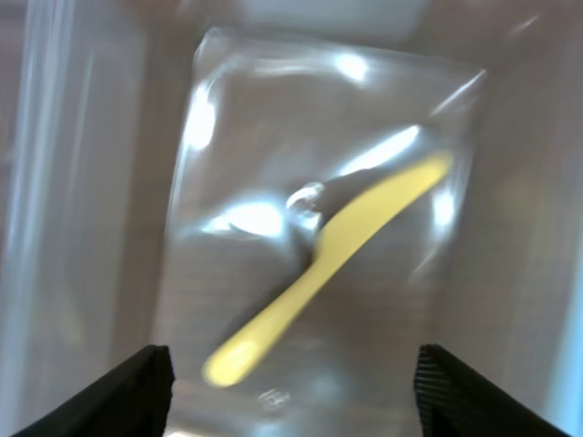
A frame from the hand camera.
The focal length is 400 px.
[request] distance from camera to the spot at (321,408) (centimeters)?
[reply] 23.2 centimetres.
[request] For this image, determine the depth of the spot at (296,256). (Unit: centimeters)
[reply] 22.8 centimetres.
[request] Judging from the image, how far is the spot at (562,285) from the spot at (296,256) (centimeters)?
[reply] 14.7 centimetres.
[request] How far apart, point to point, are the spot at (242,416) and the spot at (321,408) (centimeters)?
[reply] 4.8 centimetres.
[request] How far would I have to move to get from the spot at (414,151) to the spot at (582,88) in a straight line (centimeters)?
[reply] 9.3 centimetres.
